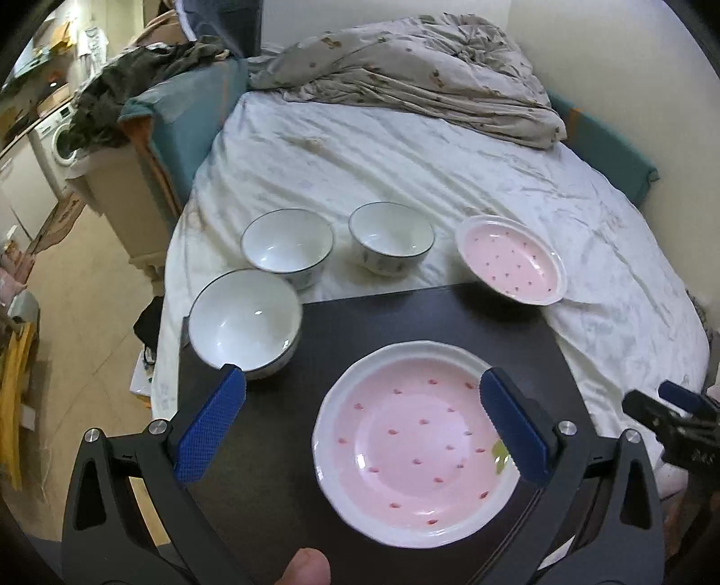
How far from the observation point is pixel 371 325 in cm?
31.6

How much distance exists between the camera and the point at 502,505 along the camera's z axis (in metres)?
0.17

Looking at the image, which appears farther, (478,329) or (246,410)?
(478,329)

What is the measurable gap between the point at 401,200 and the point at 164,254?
76.8cm

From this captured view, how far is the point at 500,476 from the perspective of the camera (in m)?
0.19

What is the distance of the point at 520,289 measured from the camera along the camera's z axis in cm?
36.3

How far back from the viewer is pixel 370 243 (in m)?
0.39

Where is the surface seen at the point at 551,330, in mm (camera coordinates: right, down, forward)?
(274, 59, 330)

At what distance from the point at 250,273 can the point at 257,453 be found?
7.09 inches

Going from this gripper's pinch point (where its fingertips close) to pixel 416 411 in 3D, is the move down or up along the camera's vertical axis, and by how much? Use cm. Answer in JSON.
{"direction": "down", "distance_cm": 8.2}

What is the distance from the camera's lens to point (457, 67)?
2.355ft

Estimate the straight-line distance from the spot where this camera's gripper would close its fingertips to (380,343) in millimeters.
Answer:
175

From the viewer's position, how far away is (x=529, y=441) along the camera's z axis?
0.199 ft

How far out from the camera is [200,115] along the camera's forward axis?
0.42 meters

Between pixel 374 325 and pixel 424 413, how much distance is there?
0.381ft

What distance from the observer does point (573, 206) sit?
0.54m

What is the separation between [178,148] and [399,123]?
2.011 ft

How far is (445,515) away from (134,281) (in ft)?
3.96

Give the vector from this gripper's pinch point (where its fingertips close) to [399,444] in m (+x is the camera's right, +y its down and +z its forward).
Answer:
(0.035, 0.106, 0.091)

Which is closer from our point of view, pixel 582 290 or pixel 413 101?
pixel 582 290

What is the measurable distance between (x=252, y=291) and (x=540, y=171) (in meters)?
0.80

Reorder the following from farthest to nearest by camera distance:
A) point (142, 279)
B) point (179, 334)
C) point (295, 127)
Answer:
point (142, 279)
point (295, 127)
point (179, 334)

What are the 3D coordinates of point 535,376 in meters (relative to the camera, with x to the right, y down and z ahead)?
(0.218, 0.109, 0.286)

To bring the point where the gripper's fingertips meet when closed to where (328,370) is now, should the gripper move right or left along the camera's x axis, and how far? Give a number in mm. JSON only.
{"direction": "left", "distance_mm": 34}

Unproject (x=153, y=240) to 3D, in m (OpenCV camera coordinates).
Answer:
(-0.647, -0.151, 0.675)

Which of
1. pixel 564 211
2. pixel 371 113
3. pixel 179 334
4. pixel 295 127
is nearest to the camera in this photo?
pixel 179 334

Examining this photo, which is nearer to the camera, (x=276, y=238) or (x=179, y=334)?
(x=179, y=334)
